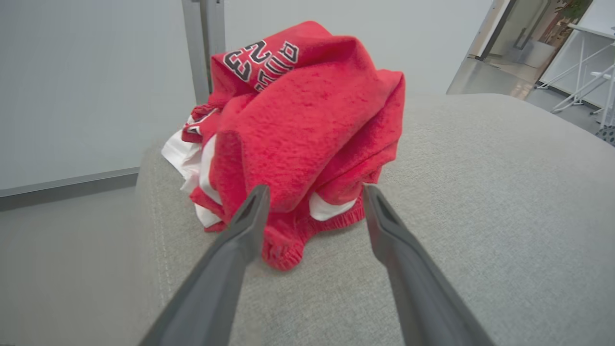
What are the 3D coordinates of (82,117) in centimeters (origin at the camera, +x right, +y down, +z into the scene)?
(-50.8, -16.3, 51.2)

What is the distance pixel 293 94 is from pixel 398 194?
0.174 meters

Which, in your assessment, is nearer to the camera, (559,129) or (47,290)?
(47,290)

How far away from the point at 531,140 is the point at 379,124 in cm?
50.7

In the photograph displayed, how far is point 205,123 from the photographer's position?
199 millimetres

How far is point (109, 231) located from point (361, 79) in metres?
0.700

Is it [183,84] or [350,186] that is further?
[183,84]

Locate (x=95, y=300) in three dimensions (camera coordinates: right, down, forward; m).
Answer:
(-0.433, 0.225, 0.461)

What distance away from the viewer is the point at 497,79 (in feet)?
8.527

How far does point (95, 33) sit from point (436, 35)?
953 mm

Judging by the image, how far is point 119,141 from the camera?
581mm

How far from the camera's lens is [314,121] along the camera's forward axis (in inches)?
5.74

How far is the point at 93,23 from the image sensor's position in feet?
1.379

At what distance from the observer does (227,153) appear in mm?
154

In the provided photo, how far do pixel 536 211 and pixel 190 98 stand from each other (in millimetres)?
708

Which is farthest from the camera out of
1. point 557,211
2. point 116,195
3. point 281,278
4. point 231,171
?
point 116,195

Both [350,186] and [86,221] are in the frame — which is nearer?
[350,186]

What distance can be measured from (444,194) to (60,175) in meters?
0.837

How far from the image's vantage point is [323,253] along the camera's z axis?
204 millimetres

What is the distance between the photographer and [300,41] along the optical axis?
16.2cm

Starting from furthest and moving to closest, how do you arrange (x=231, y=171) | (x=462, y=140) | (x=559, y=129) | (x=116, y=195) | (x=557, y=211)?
(x=116, y=195) > (x=559, y=129) > (x=462, y=140) > (x=557, y=211) > (x=231, y=171)

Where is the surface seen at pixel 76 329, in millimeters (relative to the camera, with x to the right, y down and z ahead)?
(-439, 264, 418)

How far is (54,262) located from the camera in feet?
1.623
